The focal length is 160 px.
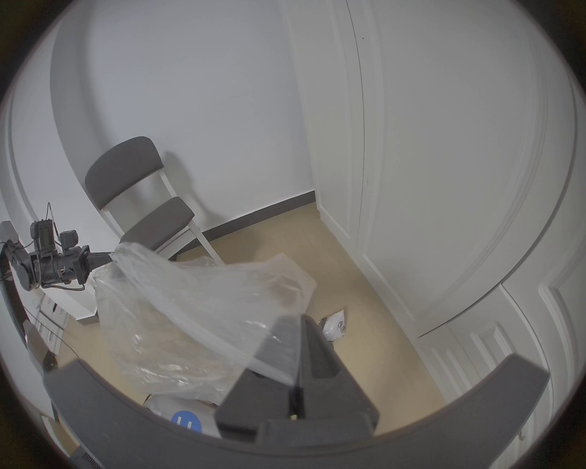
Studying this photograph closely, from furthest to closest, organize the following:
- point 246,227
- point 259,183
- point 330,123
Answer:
point 246,227
point 259,183
point 330,123

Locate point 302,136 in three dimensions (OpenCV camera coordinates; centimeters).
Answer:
(5.9, -58.0, 83.1)

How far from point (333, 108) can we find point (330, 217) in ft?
1.65

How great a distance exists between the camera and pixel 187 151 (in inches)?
26.76

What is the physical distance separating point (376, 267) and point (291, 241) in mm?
503

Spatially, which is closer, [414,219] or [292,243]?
[414,219]

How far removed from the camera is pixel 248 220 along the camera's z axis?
107.3cm

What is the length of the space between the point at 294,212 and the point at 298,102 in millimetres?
695

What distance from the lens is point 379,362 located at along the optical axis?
0.41 m

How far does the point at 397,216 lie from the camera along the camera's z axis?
340mm

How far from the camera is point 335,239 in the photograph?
85.6cm

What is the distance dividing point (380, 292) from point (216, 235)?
105.0 cm

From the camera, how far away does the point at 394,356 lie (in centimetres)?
40.6

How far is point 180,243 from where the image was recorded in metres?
0.48

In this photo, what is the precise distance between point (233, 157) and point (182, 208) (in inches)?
16.95

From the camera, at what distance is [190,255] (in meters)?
1.00

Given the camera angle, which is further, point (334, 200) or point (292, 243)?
point (292, 243)

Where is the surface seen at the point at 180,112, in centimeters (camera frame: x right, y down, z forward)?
(-55.6, -60.9, 54.6)

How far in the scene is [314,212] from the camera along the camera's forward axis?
1.06 metres

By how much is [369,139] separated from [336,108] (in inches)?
6.26

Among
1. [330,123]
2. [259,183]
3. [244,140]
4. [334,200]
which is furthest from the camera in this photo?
[259,183]

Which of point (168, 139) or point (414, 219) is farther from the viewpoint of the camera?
point (168, 139)

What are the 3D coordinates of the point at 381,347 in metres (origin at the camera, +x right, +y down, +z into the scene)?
(0.317, 0.401, 0.441)
